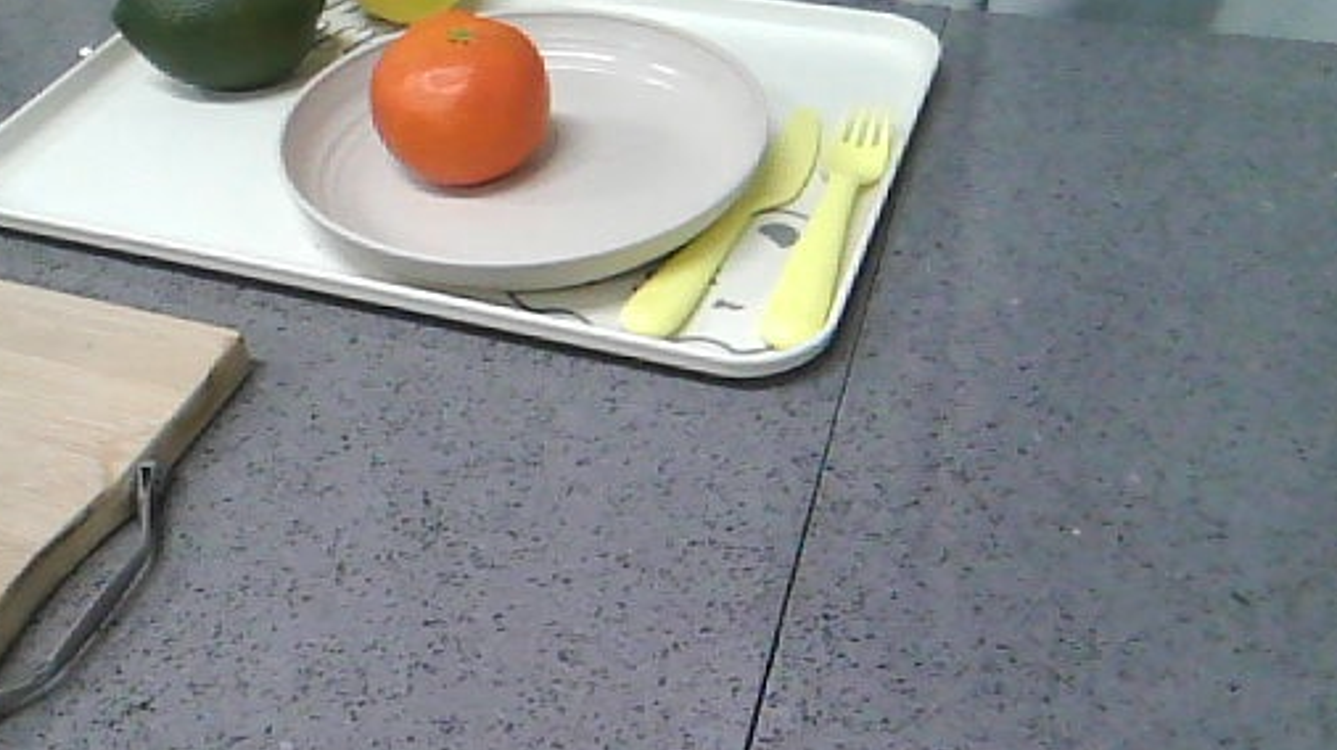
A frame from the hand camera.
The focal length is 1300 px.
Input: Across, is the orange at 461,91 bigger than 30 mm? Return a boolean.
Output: true
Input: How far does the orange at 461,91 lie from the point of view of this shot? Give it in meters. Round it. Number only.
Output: 0.50
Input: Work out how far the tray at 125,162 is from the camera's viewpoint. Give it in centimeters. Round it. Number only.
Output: 57
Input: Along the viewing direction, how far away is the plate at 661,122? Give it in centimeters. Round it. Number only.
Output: 57
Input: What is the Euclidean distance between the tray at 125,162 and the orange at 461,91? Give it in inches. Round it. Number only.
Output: 7
